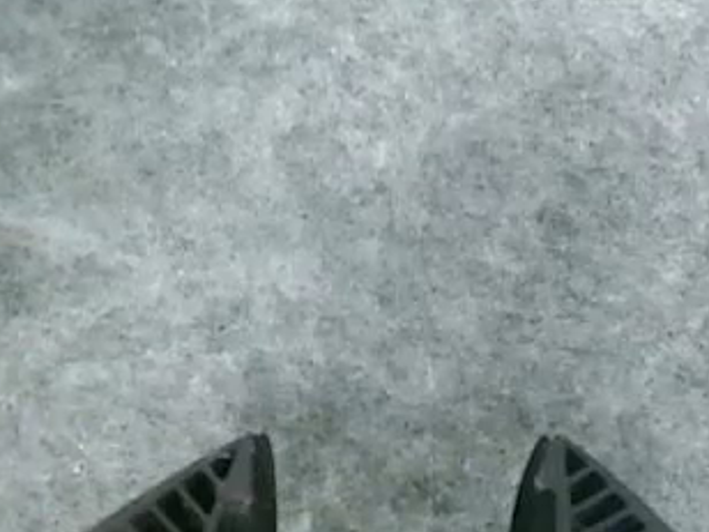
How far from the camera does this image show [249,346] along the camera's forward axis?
0.161 meters

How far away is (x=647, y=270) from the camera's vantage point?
17.7 centimetres

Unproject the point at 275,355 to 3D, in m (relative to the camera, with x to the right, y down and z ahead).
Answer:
(-0.012, 0.014, 0.162)

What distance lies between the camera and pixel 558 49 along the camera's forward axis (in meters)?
0.193

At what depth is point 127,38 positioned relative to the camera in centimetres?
18.1

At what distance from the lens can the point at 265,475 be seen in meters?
0.127

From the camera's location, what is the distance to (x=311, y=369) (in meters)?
0.162

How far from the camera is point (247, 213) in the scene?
170mm

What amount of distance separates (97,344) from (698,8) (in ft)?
0.420

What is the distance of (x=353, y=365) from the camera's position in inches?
6.41

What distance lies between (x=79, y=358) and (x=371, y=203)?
2.12 inches

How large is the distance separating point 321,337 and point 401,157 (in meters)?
0.036

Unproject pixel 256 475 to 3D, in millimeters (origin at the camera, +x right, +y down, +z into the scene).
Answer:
(-12, 25, 123)

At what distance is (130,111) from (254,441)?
0.070 meters

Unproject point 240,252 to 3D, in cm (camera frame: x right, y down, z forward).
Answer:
(-1.8, -0.2, 16.8)

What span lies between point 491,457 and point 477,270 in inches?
1.23

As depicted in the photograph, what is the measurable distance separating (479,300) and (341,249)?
0.94 inches

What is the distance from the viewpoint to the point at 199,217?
0.554ft
